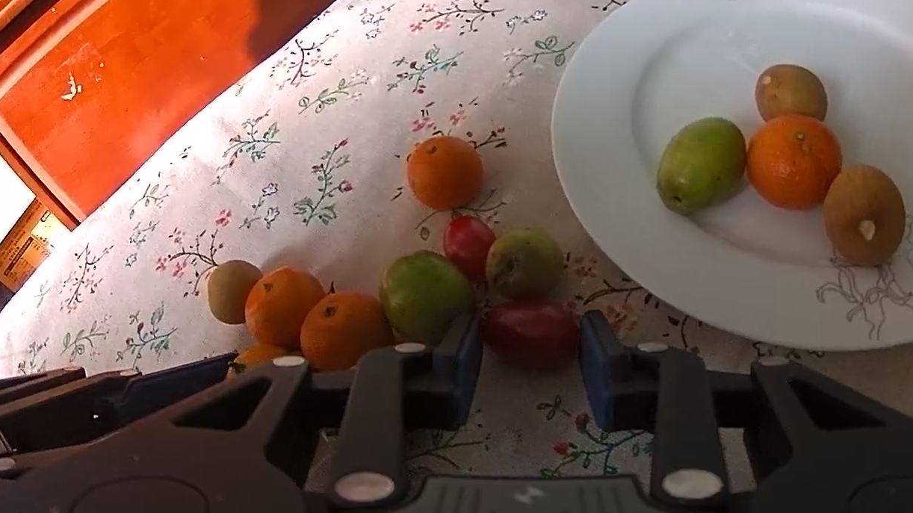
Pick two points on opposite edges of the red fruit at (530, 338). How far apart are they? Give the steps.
Real size ~ 2.1 cm
Edges: (530, 300), (530, 370)
Apparent size = 370 - 300 = 70 px
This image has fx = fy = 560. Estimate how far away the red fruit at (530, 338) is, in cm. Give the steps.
Depth = focal length * real size / apparent size = 560 * 2.1 / 70 = 16.8 cm
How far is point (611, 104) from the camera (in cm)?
22.3
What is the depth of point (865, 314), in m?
0.137
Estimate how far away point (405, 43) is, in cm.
32.1
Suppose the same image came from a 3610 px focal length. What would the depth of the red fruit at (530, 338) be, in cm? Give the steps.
Depth = focal length * real size / apparent size = 3610 * 2.1 / 70 = 108.3 cm
